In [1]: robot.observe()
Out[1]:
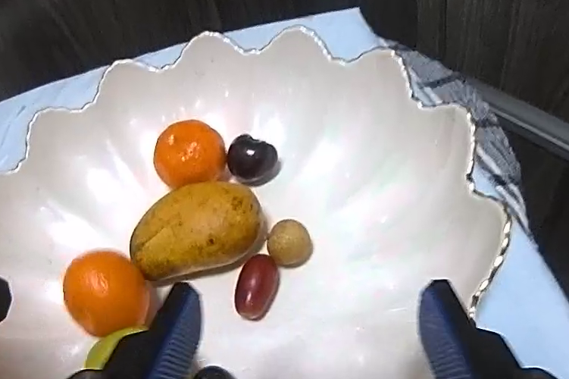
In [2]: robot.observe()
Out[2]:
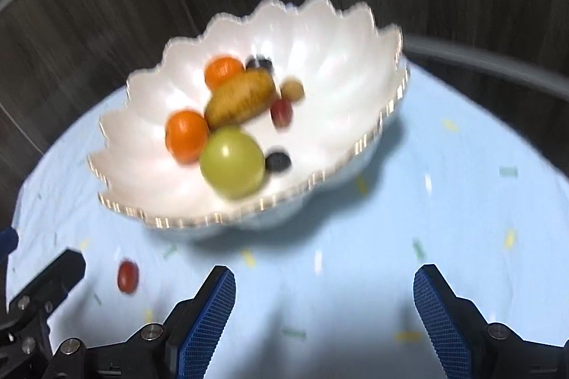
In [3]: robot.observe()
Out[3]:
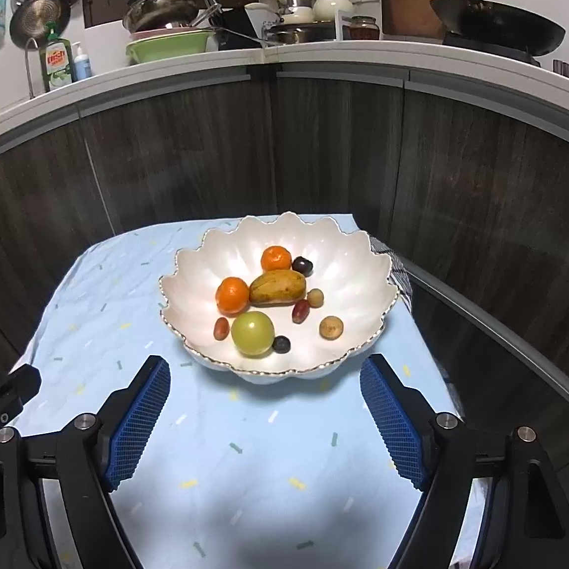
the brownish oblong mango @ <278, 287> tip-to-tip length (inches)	3
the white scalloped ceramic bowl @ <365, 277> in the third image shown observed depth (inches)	15
